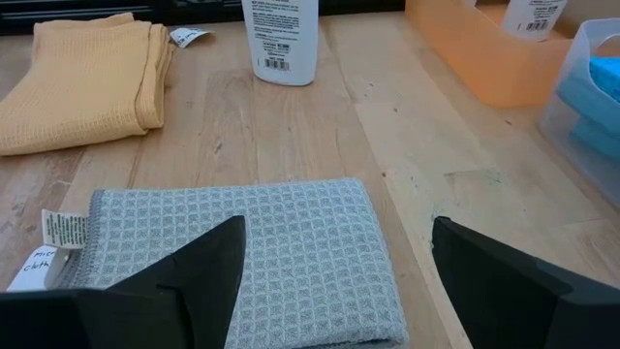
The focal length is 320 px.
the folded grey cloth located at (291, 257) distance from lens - 6.8 inches
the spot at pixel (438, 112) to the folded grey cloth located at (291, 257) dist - 8.1 inches
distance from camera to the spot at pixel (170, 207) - 7.5 inches
